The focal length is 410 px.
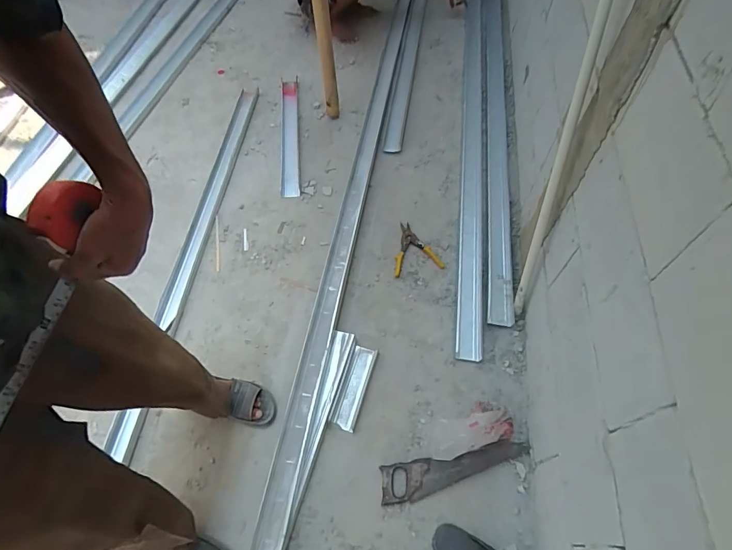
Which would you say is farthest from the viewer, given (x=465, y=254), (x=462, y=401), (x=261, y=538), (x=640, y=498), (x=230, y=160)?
(x=230, y=160)

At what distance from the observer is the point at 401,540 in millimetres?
1006

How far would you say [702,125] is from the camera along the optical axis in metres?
0.61

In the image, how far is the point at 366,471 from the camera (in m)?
1.09

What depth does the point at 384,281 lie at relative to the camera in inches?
56.35

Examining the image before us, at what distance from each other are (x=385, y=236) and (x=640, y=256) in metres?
0.90

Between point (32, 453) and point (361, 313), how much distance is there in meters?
0.94

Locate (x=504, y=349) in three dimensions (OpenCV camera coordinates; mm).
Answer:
(426, 228, 1269)

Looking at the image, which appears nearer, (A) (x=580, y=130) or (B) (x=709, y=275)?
(B) (x=709, y=275)

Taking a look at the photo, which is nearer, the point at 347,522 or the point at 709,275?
the point at 709,275

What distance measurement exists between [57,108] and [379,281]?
3.657 ft

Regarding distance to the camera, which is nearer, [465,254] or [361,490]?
[361,490]

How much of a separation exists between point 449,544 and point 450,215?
1.07 metres

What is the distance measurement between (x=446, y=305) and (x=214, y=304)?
78.6 centimetres

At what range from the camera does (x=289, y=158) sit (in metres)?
1.82

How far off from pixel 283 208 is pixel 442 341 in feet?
2.65

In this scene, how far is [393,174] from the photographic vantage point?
68.17 inches

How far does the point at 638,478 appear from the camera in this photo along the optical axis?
65.9 centimetres

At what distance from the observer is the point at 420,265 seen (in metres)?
1.46

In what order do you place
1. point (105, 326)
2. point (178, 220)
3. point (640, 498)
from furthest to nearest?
1. point (178, 220)
2. point (640, 498)
3. point (105, 326)

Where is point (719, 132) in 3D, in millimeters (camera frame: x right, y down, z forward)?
(473, -190, 565)

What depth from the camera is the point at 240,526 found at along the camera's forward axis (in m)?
1.01

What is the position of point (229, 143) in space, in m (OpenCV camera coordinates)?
(-0.620, -0.595, 1.854)
